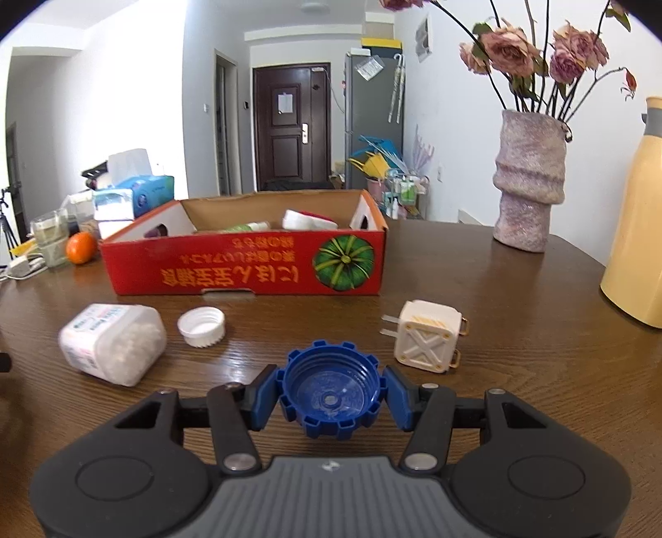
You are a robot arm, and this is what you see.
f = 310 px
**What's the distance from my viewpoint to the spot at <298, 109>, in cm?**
395.7 centimetres

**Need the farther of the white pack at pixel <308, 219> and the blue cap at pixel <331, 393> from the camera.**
the white pack

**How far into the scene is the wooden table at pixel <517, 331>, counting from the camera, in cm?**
25.7 centimetres

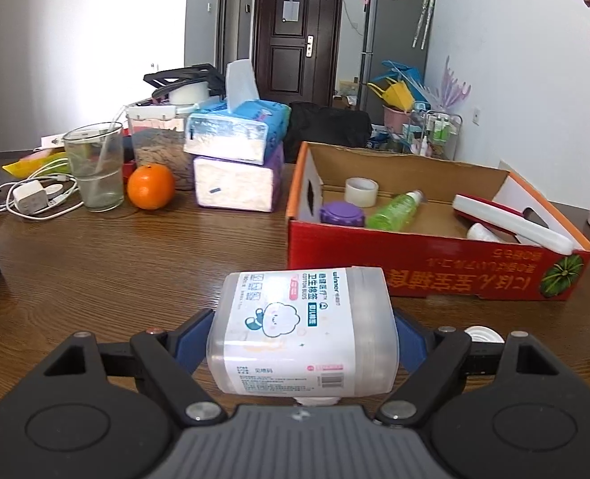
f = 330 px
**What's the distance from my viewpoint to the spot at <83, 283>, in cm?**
27.9 centimetres

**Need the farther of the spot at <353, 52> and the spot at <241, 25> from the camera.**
the spot at <353, 52>

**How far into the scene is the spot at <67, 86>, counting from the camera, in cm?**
235.4 centimetres

